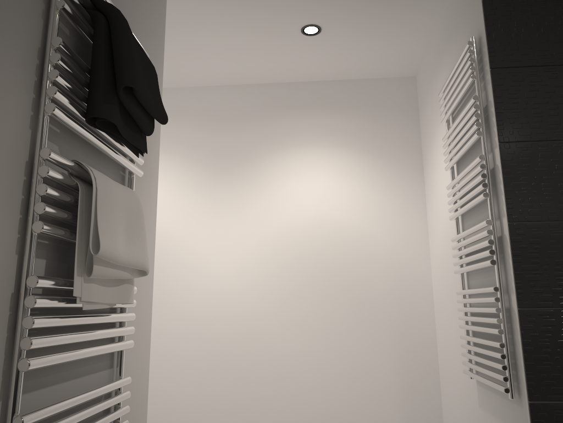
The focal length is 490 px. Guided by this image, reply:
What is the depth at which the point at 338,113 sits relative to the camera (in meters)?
3.02

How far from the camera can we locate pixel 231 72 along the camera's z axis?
9.73ft

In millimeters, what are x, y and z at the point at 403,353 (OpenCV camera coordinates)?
(671, 868, 2684)

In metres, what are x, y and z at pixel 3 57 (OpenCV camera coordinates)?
(-0.48, -0.24, 0.85)

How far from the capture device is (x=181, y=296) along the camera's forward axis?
112 inches

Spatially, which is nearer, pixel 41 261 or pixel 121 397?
pixel 41 261

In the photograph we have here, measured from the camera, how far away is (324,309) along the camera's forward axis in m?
2.77

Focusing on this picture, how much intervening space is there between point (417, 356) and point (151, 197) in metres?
1.83

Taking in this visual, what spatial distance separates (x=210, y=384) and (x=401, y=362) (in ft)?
3.50

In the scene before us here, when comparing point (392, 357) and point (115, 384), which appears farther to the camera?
point (392, 357)

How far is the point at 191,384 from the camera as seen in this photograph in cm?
274

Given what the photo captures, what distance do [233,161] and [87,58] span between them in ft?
6.10

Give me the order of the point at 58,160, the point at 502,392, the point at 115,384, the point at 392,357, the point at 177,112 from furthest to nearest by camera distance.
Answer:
the point at 177,112, the point at 392,357, the point at 502,392, the point at 115,384, the point at 58,160

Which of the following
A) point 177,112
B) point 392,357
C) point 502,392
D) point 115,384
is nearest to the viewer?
point 115,384

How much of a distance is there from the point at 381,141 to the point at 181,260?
1.40 m

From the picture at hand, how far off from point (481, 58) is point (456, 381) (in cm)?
148

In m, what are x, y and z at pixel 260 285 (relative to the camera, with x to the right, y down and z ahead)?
(-0.12, 0.52, 2.83)

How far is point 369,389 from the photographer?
2.66m

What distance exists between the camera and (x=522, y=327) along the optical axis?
1552mm

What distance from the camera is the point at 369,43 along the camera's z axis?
8.69ft

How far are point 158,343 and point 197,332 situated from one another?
235mm

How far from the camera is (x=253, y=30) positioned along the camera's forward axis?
8.23 ft

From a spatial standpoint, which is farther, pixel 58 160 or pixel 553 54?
pixel 553 54
